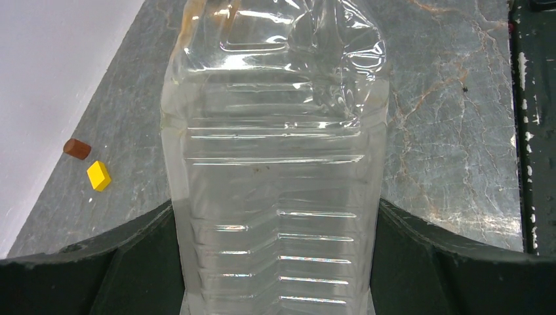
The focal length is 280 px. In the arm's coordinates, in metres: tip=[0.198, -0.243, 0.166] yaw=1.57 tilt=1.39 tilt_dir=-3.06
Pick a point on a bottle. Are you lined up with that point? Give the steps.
Bottle: pixel (275, 91)
Spot straight below the gripper: (278, 193)
Error right in the image ≈ 0.031 m
Error up in the image ≈ 0.004 m
Image right, in the arm's axes = (cos(yaw), sin(yaw)) = (cos(1.57), sin(1.57)) = (0.001, 1.000)
Image up, in the arm's axes = (-sin(yaw), cos(yaw)) = (-1.000, 0.001)
Move = error right * image right + error up * image up = 0.031 * (0.001, 1.000) + 0.004 * (-1.000, 0.001) = (-0.004, 0.031) m
New position = tip + move = (0.198, -0.243) + (-0.004, 0.031) = (0.194, -0.212) m
Distance to move = sqrt((-0.004)^2 + 0.031^2) = 0.031 m
Lined up (within 0.02 m)? 0.031 >= 0.02, so no
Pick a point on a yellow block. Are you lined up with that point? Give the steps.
Yellow block: pixel (99, 177)
Spot straight below the gripper: (278, 193)
Error right in the image ≈ -0.371 m
Error up in the image ≈ 0.132 m
Image right, in the arm's axes = (cos(yaw), sin(yaw)) = (cos(1.57), sin(1.57)) = (0.001, 1.000)
Image up, in the arm's axes = (-sin(yaw), cos(yaw)) = (-1.000, 0.001)
Move = error right * image right + error up * image up = -0.371 * (0.001, 1.000) + 0.132 * (-1.000, 0.001) = (-0.132, -0.371) m
New position = tip + move = (0.198, -0.243) + (-0.132, -0.371) = (0.066, -0.614) m
Distance to move = sqrt((-0.132)^2 + (-0.371)^2) = 0.394 m
Lined up (within 0.02 m)? 0.394 >= 0.02, so no
